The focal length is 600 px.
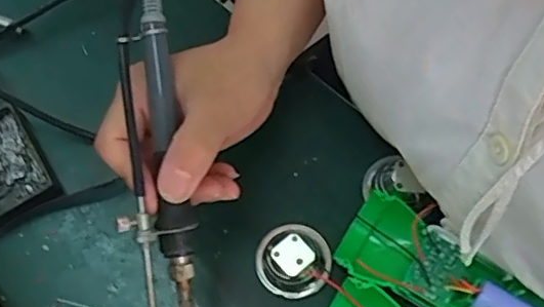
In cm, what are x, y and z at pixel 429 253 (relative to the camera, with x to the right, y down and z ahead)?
(8.6, 5.5, 33.9)

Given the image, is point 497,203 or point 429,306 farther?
point 429,306

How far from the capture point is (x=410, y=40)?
0.284 meters

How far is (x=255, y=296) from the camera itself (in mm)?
361

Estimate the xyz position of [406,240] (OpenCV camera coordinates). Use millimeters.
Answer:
(78, 51, 359)

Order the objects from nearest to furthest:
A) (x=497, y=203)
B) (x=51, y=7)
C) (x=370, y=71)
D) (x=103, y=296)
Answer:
(x=497, y=203) < (x=370, y=71) < (x=103, y=296) < (x=51, y=7)

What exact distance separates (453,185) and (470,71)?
62mm

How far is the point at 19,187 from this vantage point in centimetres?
37.5

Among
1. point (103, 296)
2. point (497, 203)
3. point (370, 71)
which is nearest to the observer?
point (497, 203)

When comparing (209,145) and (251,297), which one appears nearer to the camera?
(209,145)

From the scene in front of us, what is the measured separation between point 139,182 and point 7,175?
0.143 m

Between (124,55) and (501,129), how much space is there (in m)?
0.175

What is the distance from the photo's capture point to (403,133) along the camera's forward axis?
31.3 centimetres

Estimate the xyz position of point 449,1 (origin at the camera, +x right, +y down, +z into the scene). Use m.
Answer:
(0.074, -0.064, 0.262)

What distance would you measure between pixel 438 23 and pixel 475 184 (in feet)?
0.248

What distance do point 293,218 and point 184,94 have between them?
11.9 centimetres

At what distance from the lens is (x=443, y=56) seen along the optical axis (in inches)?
10.59

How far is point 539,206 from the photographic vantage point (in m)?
0.263

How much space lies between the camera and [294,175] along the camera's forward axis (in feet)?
1.261

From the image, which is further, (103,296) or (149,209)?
(103,296)

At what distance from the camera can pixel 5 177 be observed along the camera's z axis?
1.235 ft

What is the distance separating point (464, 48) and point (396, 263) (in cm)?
14.7

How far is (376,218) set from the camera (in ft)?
1.194
